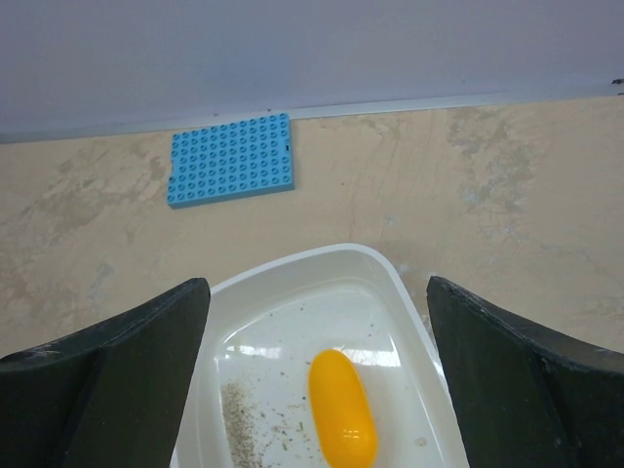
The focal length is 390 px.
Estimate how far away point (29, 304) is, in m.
0.56
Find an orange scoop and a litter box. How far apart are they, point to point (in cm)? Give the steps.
Orange scoop: at (343, 418), depth ≈ 38.0 cm
Litter box: at (338, 296), depth ≈ 48.0 cm
Difference in the image plane ≈ 10.7 cm
Depth difference = 48.0 − 38.0 = 10.0 cm
Distance = √(difference in the image plane² + depth difference²) = √(10.7² + 10.0²) = 14.6 cm
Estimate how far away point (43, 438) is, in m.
0.06
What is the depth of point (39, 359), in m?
0.07
